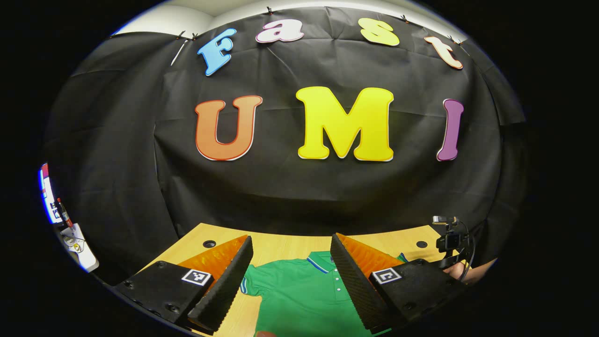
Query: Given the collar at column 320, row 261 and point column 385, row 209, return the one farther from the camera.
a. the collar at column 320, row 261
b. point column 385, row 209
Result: b.
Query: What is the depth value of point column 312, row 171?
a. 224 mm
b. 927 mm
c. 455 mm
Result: c.
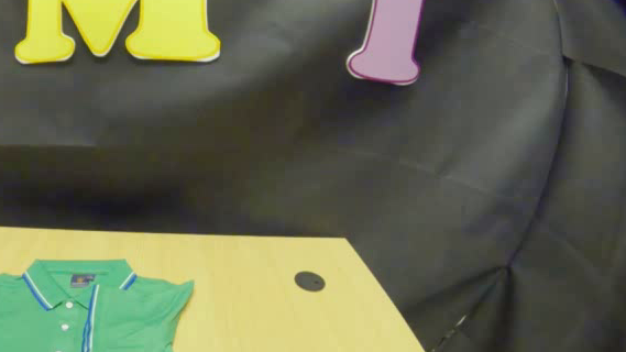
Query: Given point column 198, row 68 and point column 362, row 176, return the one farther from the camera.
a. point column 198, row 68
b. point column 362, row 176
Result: b.
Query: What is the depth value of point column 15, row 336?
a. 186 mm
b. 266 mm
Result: b.
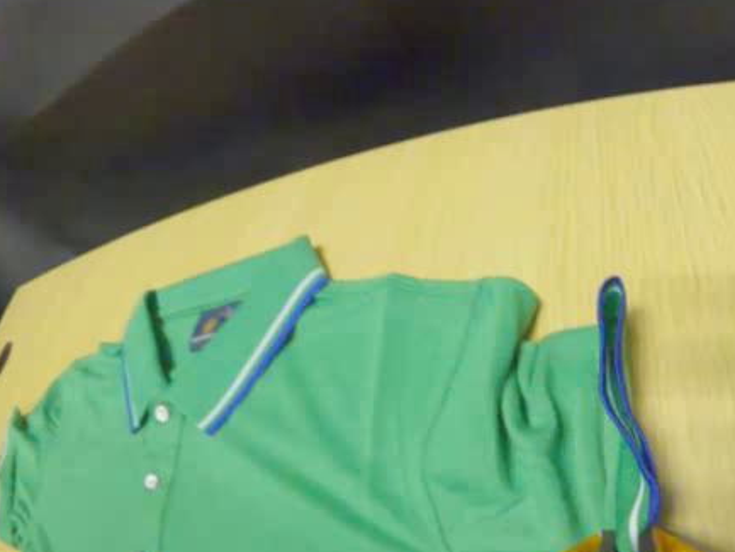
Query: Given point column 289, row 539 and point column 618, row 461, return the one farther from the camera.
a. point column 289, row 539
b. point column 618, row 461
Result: a.
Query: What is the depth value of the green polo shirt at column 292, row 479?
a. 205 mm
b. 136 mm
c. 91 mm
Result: a.
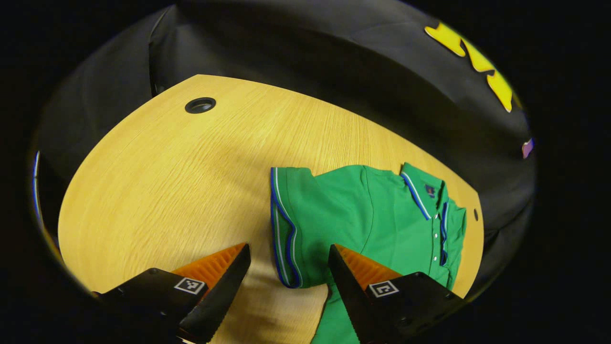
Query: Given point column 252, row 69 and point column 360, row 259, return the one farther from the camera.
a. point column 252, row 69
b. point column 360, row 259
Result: a.
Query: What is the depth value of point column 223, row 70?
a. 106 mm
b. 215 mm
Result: b.
